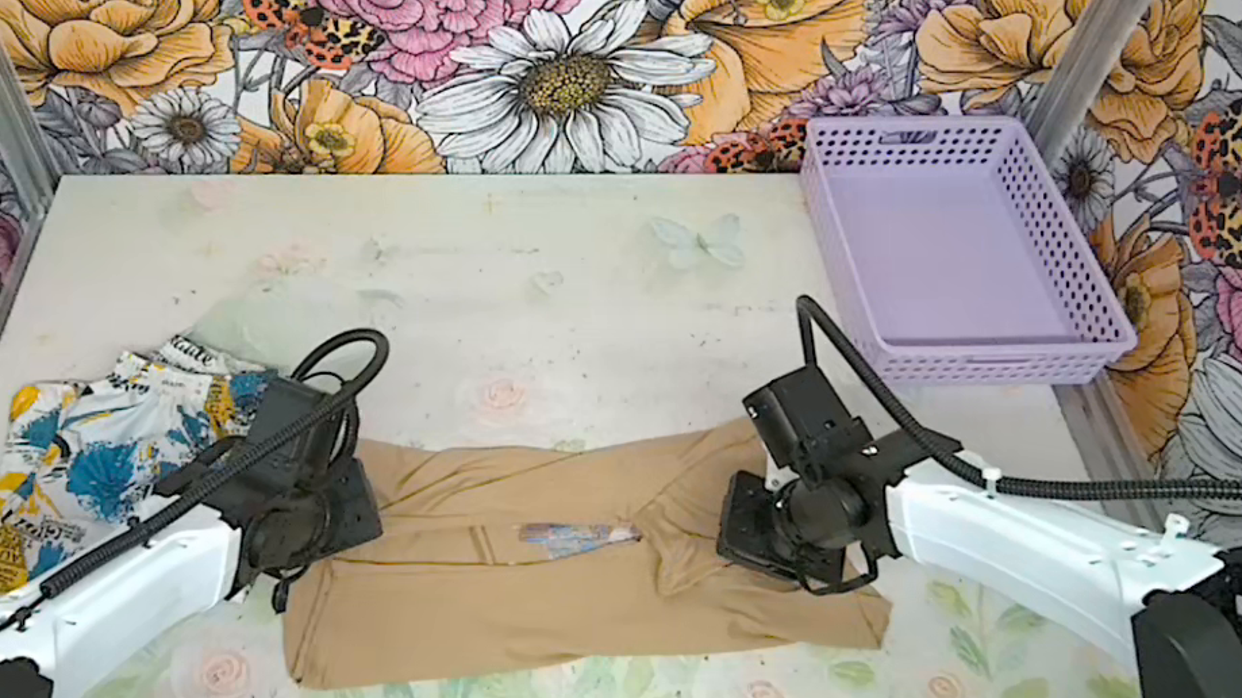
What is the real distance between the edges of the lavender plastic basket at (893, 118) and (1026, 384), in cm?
36.7
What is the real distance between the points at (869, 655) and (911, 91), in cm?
64.3
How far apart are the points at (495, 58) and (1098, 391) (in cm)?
74.9
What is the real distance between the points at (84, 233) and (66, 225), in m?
0.043
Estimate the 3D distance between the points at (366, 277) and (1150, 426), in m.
0.831
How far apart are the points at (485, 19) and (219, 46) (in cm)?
29.5
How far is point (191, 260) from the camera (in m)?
1.170
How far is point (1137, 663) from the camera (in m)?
0.470
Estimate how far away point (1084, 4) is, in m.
1.094
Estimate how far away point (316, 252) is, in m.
1.166
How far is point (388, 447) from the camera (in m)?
1.009
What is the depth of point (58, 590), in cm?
50.8
